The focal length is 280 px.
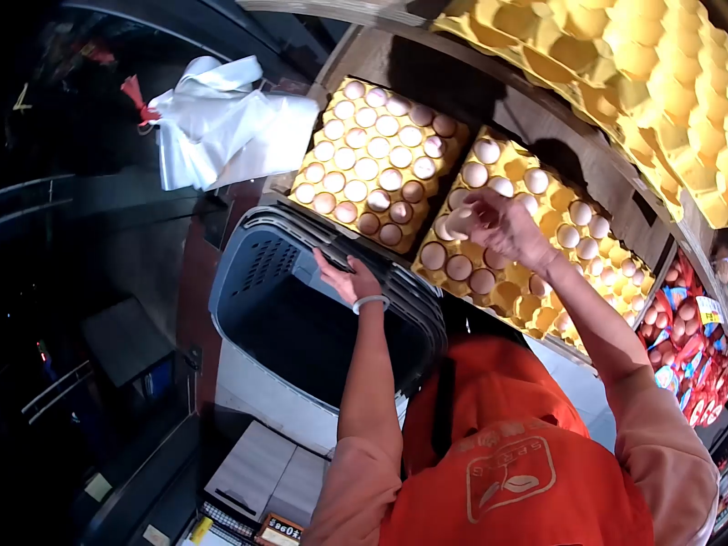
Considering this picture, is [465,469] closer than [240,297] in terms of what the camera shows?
Yes

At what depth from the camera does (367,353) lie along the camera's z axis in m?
0.399

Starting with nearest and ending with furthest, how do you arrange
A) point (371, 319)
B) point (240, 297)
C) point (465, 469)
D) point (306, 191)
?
point (465, 469), point (371, 319), point (306, 191), point (240, 297)

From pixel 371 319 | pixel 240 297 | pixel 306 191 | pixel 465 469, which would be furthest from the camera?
pixel 240 297

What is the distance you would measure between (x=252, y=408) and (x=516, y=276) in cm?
202.2

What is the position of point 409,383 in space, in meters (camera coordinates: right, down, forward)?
(0.095, 0.236, 0.560)

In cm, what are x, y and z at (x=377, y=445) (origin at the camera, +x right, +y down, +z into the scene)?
(1.1, 19.7, 27.4)

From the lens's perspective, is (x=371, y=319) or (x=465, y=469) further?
(x=371, y=319)

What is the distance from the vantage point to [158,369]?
1789mm

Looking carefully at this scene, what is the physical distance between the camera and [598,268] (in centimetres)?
46.0

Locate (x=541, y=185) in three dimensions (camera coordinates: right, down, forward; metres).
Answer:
(0.287, -0.146, 0.374)

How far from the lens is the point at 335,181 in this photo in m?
0.555

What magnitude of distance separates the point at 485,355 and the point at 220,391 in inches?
80.62

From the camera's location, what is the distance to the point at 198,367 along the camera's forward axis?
1.826 meters

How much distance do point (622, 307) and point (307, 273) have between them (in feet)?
3.219

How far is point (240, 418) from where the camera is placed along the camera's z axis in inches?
80.04

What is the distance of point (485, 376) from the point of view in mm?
451

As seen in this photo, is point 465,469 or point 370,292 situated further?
point 370,292

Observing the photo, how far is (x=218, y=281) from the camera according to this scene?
23.09 inches

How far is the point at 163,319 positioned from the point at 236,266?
183.3 centimetres

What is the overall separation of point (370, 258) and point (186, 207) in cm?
141.2

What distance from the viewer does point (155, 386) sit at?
182.9 centimetres

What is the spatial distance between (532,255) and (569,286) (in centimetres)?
5.8
